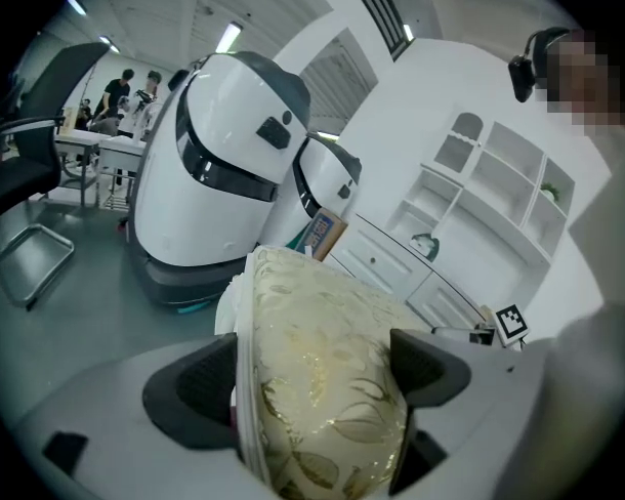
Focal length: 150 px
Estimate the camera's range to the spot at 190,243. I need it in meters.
0.496 m
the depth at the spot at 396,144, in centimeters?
114.0 cm
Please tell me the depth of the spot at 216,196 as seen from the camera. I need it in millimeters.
479 mm
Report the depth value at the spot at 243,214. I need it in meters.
0.635 m
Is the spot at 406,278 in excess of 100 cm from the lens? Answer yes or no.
no
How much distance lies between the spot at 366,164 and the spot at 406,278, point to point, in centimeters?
121.1 cm
